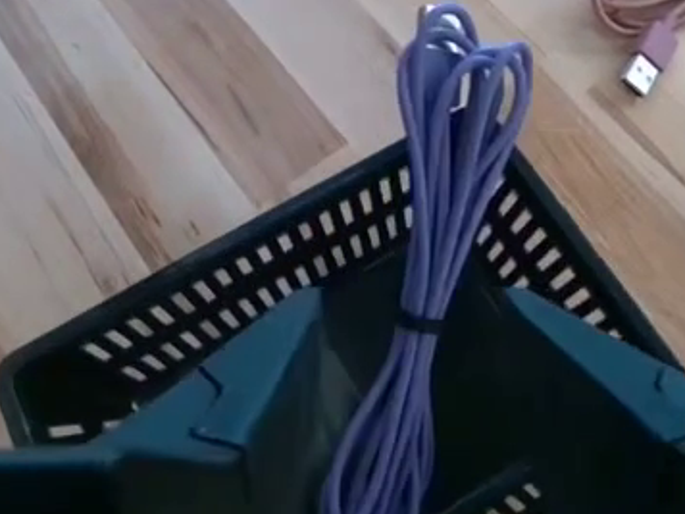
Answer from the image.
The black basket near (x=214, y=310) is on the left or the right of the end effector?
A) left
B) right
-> A
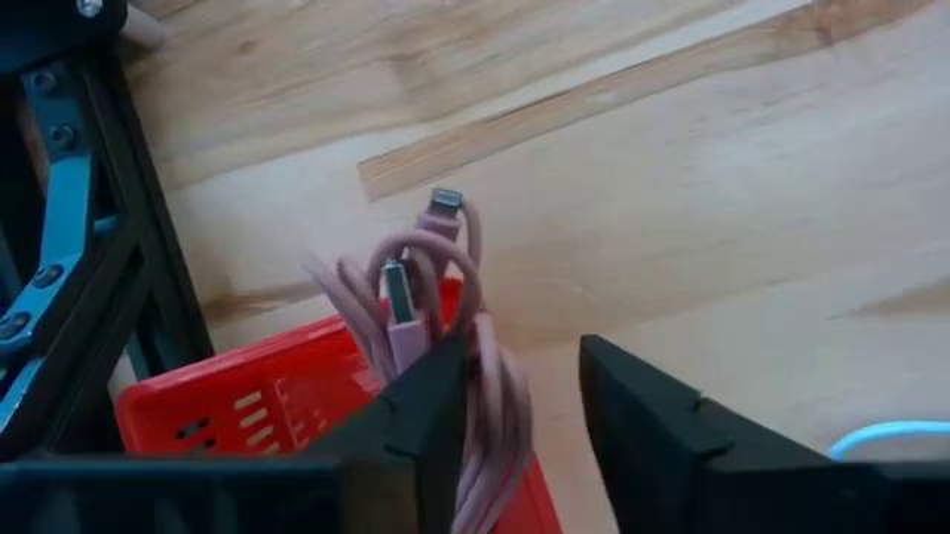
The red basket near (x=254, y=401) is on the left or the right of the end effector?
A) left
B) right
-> A
